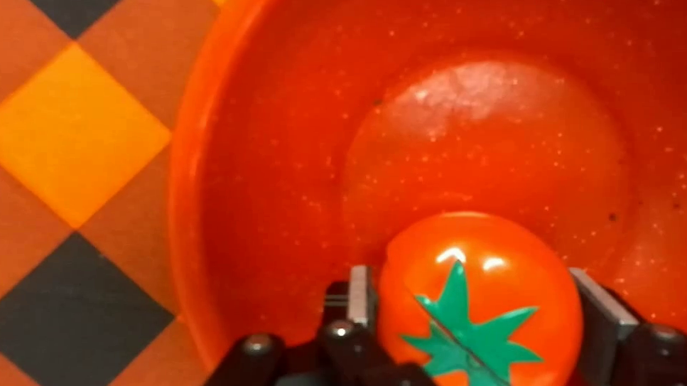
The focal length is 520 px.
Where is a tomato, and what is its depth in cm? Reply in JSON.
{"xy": [478, 256], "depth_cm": 14.1}
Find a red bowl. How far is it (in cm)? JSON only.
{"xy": [280, 138], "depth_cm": 14.5}
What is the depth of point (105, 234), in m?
0.16
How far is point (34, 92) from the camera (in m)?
0.16
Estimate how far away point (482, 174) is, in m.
0.17
